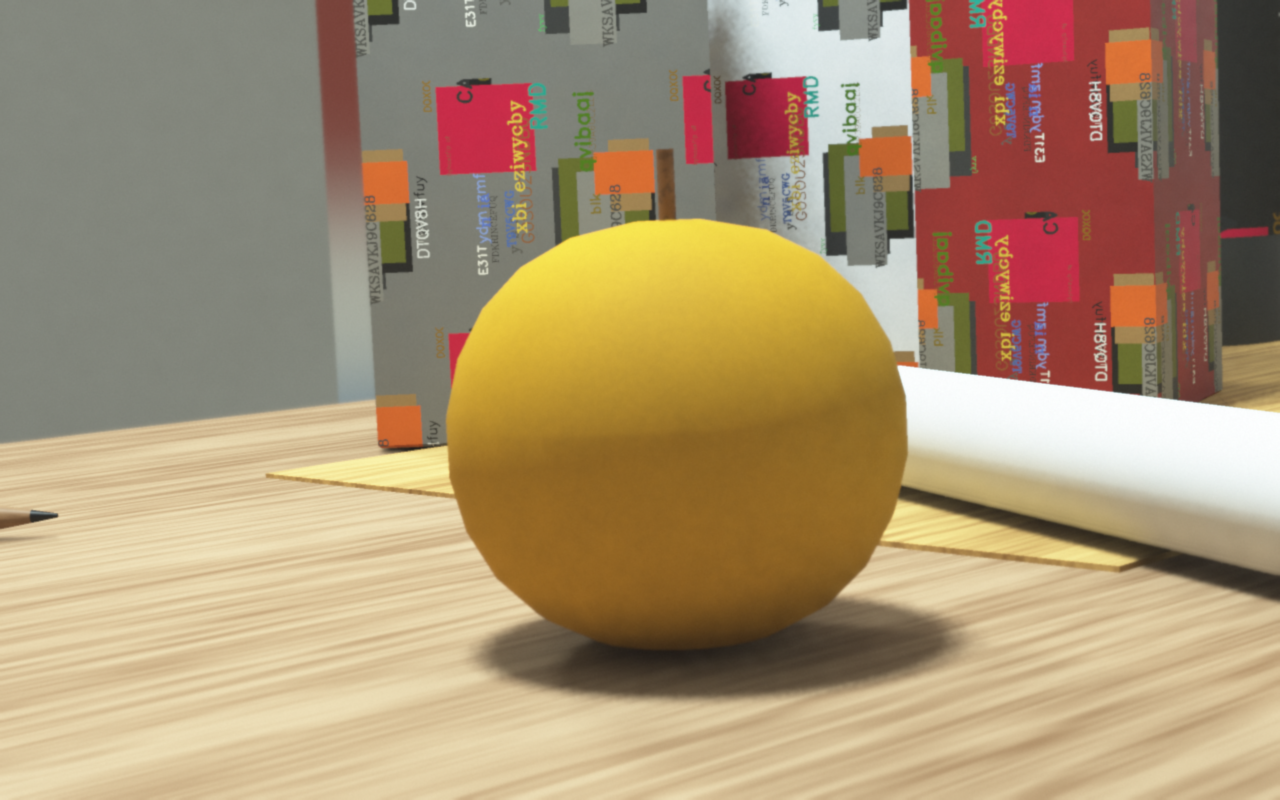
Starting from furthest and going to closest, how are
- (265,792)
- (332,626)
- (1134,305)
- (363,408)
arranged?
(363,408) → (1134,305) → (332,626) → (265,792)

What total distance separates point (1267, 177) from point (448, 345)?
1.183ft

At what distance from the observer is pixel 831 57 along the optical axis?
0.613m

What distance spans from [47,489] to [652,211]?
0.169 meters

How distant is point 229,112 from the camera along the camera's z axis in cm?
579.2

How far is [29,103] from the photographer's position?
200.90 inches

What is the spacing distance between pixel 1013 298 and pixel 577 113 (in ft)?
0.412

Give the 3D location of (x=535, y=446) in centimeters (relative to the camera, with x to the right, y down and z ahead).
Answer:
(-1.4, 0.6, 26.7)

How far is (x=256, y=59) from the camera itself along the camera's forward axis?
589.8 cm

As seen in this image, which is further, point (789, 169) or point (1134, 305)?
point (789, 169)

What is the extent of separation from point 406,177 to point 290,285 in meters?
5.604

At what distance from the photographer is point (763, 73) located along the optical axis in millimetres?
622

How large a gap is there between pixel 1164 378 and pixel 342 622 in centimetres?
28.2

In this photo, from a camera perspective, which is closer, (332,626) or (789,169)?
(332,626)

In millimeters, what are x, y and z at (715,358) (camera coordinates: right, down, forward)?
(10, -5, 263)

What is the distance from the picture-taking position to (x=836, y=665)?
0.911ft

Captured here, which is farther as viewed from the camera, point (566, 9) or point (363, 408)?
point (363, 408)

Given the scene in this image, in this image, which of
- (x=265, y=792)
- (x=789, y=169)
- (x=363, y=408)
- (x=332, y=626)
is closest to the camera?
(x=265, y=792)

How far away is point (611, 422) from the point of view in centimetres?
26.2

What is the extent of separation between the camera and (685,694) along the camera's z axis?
26.5 centimetres

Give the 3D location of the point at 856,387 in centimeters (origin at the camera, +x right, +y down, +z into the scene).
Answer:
(2.9, -0.2, 27.2)

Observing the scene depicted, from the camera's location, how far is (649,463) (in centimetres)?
26.1

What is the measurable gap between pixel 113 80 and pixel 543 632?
532.0 centimetres
